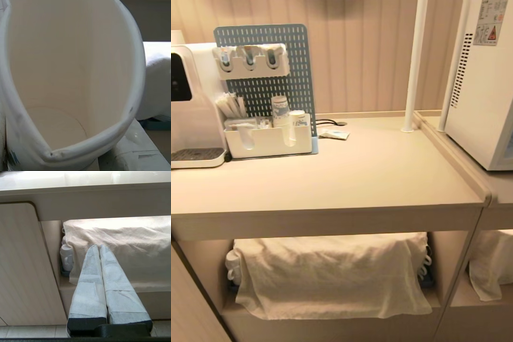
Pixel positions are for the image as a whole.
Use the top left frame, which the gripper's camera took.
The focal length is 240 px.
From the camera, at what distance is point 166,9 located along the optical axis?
529 mm

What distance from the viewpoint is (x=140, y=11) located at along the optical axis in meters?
0.52

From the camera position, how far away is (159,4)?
0.52 meters

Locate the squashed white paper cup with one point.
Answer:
(64,77)

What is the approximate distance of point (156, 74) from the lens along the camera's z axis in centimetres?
79.4

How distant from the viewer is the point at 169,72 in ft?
2.64

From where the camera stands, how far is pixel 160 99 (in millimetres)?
831

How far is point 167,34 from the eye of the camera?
569 mm
